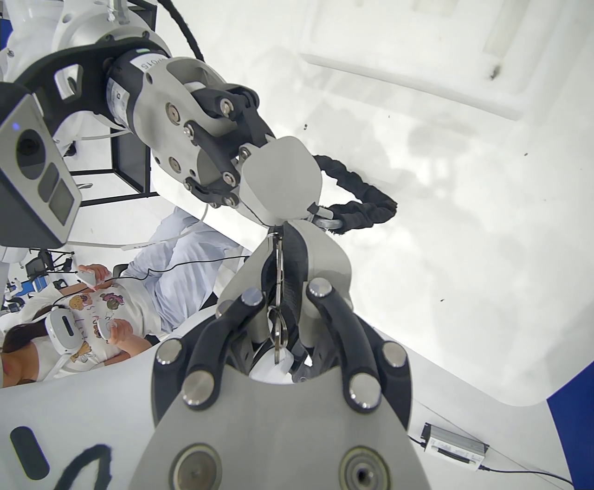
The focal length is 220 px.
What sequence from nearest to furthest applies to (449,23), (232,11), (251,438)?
1. (251,438)
2. (449,23)
3. (232,11)

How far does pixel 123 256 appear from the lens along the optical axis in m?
2.17

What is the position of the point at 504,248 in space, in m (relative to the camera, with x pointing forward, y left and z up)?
(0.288, -0.296, -0.015)

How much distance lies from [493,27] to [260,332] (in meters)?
0.38

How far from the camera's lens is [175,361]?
7.0 cm

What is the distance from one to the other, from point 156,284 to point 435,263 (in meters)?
0.98

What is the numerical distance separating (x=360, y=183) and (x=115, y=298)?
979 mm

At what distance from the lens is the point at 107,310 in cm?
79.9

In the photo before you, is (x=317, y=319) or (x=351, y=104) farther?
(x=351, y=104)

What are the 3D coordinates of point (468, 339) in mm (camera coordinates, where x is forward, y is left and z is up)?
(340, -289, -166)

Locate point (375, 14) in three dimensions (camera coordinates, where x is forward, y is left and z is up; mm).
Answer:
(262, -109, 288)

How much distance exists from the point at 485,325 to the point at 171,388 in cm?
43.6

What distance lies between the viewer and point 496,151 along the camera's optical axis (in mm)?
265

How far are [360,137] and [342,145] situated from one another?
3.2 cm

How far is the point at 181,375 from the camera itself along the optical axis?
67 mm

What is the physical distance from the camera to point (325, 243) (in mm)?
103

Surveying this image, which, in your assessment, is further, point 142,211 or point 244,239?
point 142,211

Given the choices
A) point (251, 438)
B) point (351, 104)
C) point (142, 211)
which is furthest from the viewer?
point (142, 211)

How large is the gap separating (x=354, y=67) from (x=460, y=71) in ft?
0.43

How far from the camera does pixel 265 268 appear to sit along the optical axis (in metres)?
0.10

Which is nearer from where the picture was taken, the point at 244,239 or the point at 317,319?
the point at 317,319

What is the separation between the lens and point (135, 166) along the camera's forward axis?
1.03 m

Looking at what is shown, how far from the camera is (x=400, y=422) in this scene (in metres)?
0.06
